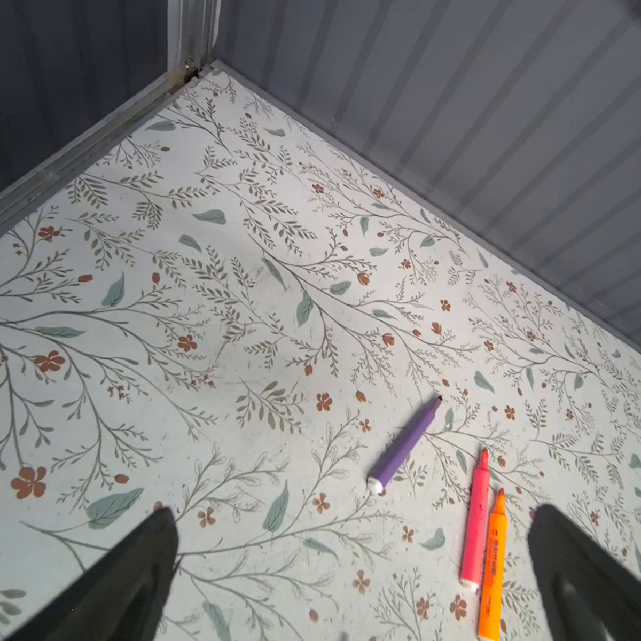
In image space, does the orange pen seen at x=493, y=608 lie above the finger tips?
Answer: No
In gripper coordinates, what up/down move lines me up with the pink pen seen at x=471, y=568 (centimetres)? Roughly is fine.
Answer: 23 centimetres down
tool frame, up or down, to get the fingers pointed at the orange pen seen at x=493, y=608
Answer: Down
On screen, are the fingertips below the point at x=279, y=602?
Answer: No
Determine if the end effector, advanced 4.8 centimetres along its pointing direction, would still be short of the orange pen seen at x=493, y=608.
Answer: Yes
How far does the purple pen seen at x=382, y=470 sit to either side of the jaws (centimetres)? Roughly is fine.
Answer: 3 centimetres to the right
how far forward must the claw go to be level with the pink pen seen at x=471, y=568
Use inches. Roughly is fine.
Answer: Around 5 inches
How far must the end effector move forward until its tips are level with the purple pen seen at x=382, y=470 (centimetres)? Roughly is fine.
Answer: Around 17 centimetres
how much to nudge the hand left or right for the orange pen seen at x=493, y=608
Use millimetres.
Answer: 122 millimetres to the right
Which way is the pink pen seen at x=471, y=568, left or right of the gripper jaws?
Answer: Right
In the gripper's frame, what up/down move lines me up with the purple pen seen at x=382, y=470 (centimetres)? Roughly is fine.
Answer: 16 centimetres down
